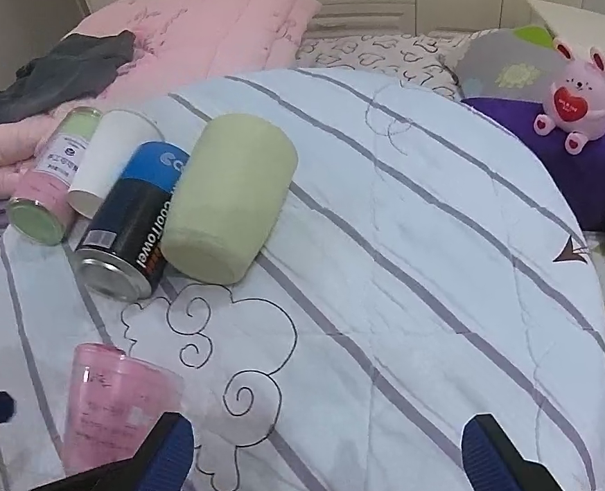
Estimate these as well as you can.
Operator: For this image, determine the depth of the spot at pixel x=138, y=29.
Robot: 113.4 centimetres
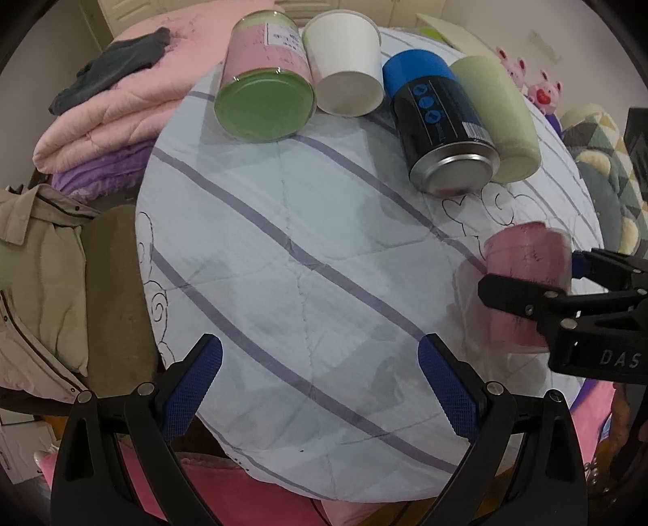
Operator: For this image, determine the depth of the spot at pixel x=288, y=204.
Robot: 15.2 centimetres
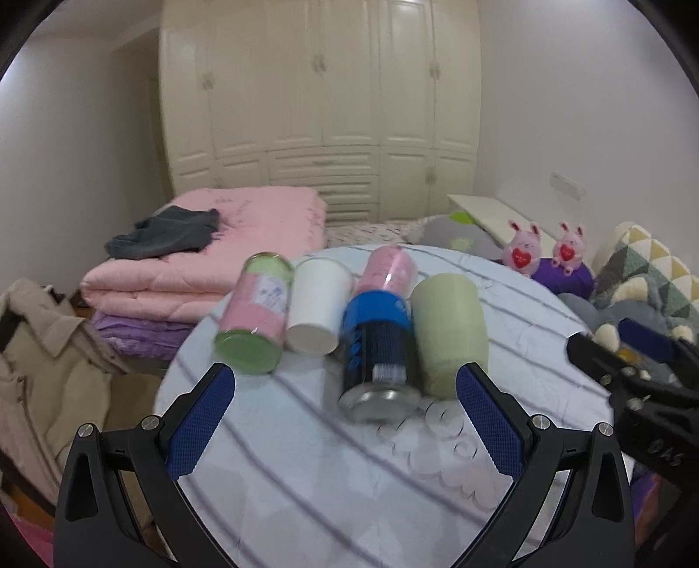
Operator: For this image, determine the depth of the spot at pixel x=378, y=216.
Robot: 204.0 centimetres
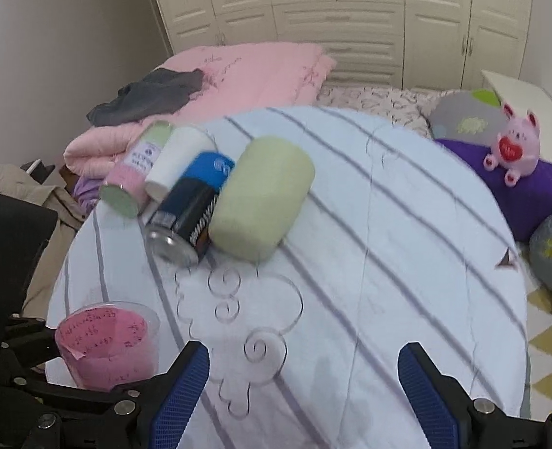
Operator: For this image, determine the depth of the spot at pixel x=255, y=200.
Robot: 25.5 centimetres
